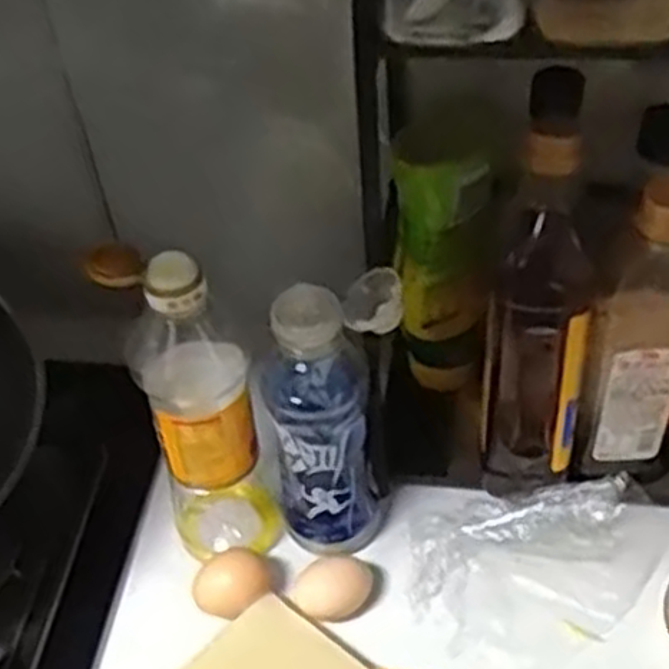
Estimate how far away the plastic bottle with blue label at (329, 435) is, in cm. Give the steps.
Opposite edges: (303, 283), (332, 555)
Physical span ≈ 17.5 cm
Span in the image = √((332 - 303)² + (555 - 283)²) = 274 px
Focal length ≈ 990 px
Distance = focal length × physical span / span in the image = 990 × 17.5 / 274 = 63.2 cm
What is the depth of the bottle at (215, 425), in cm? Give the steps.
Opposite edges: (161, 251), (250, 551)
Physical span ≈ 19.9 cm
Span in the image = √((250 - 161)² + (551 - 251)²) = 313 px
Distance = focal length × physical span / span in the image = 990 × 19.9 / 313 = 62.9 cm
